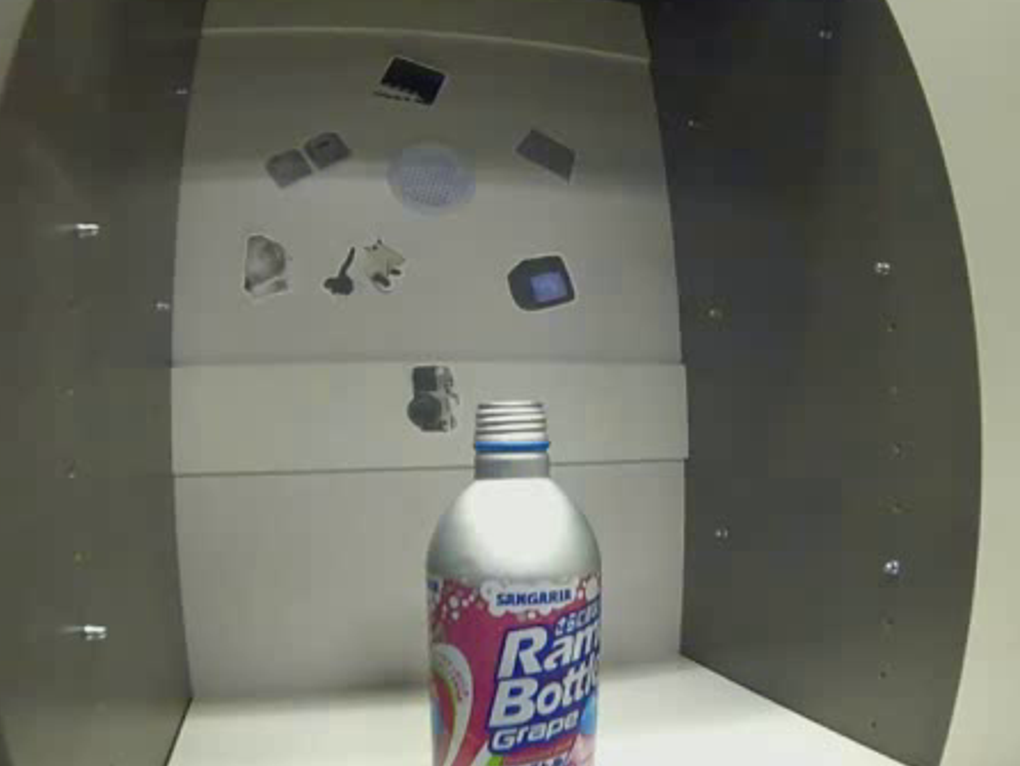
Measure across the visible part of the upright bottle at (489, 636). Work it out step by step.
Physical size ≈ 6.0 cm
Edge pixels: (426, 636), (600, 636)
Size in pixels = 600 - 426 = 174 px
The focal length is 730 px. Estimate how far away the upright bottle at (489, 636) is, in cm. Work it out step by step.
Depth = focal length * physical size / size in pixels = 730 * 6.0 / 174 = 25.2 cm
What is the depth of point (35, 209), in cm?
19.9
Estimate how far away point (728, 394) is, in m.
0.438
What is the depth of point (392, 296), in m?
0.477
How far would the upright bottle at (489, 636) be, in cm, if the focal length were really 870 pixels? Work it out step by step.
Depth = focal length * physical size / size in pixels = 870 * 6.0 / 174 = 30.0 cm
